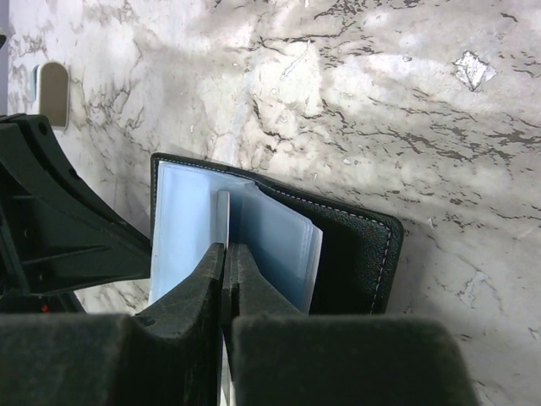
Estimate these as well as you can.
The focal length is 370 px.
nearer item, the spot at column 368, row 222 vs the spot at column 104, row 277: spot at column 368, row 222
the spot at column 57, row 237 depth (from camera) (cm): 20.4
depth at the spot at column 158, row 310 (cm): 7.9
spatial distance the spot at column 444, row 266 to the spot at column 492, row 158 (cm): 3.6
